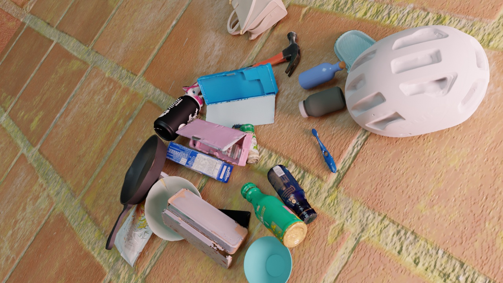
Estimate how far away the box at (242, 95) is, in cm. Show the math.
Opposite edges: (200, 91), (278, 91)
Real size across the line of sight ~ 22.9 cm
Apparent size = 278 - 200 = 78 px
Focal length ~ 360 px
Distance = focal length * real size / apparent size = 360 * 22.9 / 78 = 105.7 cm
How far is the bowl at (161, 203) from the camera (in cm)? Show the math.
Opposite edges: (183, 178), (157, 235)
Real size across the line of sight ~ 17.7 cm
Apparent size = sqrt((183 - 157)**2 + (235 - 178)**2) = 63 px
Distance = focal length * real size / apparent size = 360 * 17.7 / 63 = 101.1 cm
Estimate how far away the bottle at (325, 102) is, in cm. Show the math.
Opposite edges: (299, 110), (344, 96)
Real size across the line of sight ~ 11.8 cm
Apparent size = sqrt((344 - 299)**2 + (110 - 96)**2) = 47 px
Distance = focal length * real size / apparent size = 360 * 11.8 / 47 = 90.4 cm
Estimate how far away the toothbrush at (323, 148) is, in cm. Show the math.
Opposite edges: (311, 129), (336, 172)
Real size across the line of sight ~ 12.1 cm
Apparent size = sqrt((336 - 311)**2 + (172 - 129)**2) = 50 px
Distance = focal length * real size / apparent size = 360 * 12.1 / 50 = 87.1 cm
